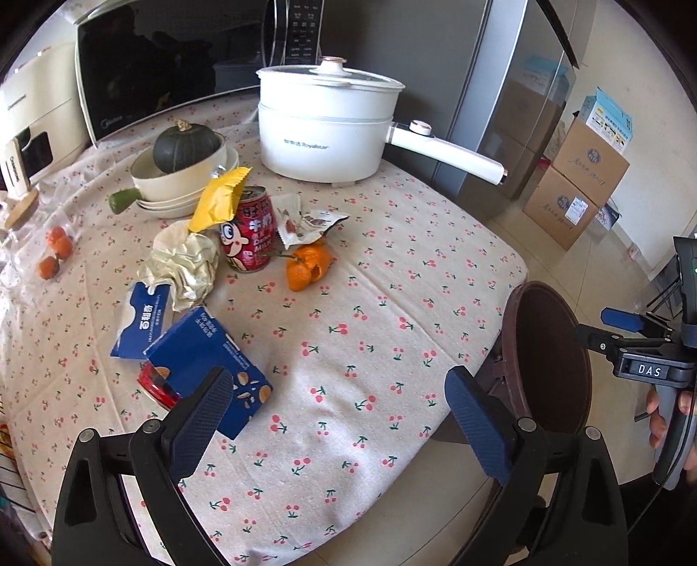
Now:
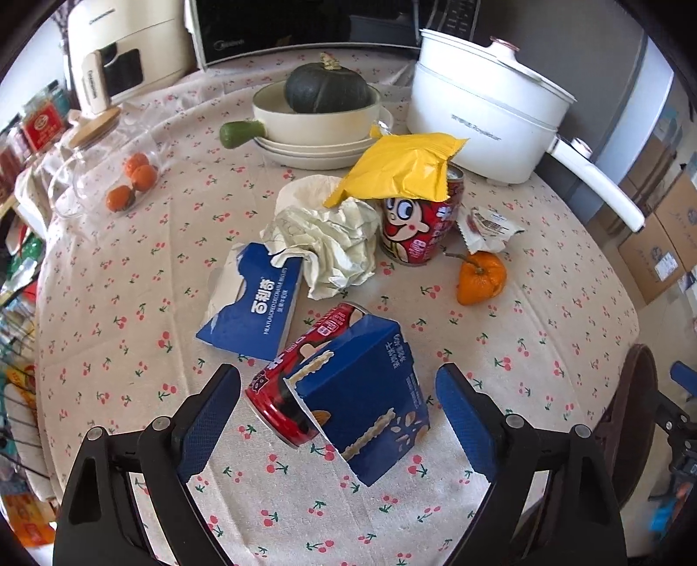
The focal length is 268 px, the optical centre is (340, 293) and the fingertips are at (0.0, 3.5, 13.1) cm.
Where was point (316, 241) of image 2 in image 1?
[172, 270]
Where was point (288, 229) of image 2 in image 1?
[156, 266]
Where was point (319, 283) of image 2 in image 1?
[179, 299]
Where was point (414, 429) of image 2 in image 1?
[254, 388]
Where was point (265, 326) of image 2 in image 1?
[149, 336]
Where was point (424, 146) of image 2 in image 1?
[225, 182]
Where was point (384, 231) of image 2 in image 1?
[223, 251]
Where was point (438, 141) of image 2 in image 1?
[235, 175]
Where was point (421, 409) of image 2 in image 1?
[252, 370]
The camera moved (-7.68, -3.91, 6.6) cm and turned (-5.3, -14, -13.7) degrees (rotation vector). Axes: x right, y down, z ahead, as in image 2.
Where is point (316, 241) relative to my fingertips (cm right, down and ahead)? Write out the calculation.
In image 1: (172, 270)
Lens distortion: too large to triangulate
Estimated depth ≈ 18.2 cm
Right of the camera = (x - centre x) × depth / focal length = (316 - 340) × 18.2 / 268 = -1.6 cm
Down from the camera = (y - centre y) × depth / focal length = (241 - 293) × 18.2 / 268 = -3.5 cm
From the fingertips = (right, down, depth) - fingertips = (-1.6, -3.5, 18.2) - (0.0, 3.5, 13.1) = (-1.6, -7.0, 5.1) cm
If I closed now, would that point be between the fingertips? no
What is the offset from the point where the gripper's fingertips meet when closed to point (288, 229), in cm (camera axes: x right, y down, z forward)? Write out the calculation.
In image 1: (156, 266)
Lens distortion: too large to triangulate
Estimated depth ≈ 18.5 cm
Right of the camera ≈ -3.8 cm
Down from the camera ≈ -4.6 cm
From the fingertips = (right, down, depth) - fingertips = (-3.8, -4.6, 18.5) - (0.0, 3.5, 13.1) = (-3.8, -8.1, 5.4) cm
If I closed now, would that point be between the fingertips? no
